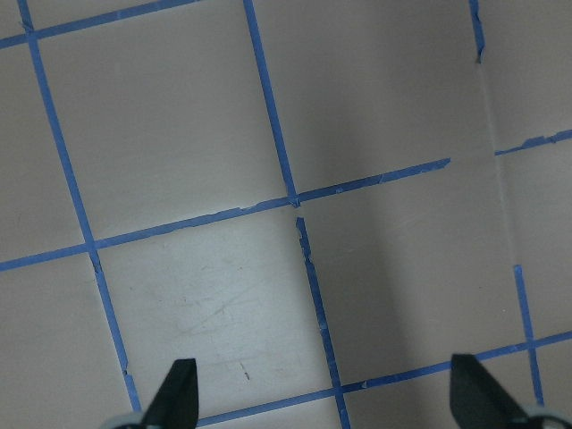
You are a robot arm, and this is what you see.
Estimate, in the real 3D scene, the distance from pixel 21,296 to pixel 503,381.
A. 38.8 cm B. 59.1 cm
B.
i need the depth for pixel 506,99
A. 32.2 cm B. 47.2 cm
B.
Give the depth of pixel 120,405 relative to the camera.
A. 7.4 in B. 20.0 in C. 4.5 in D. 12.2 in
B.
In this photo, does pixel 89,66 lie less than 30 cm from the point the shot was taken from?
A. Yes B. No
B.
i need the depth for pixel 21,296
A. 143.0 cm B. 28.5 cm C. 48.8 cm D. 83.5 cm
C.
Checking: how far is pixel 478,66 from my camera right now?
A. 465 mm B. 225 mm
A.
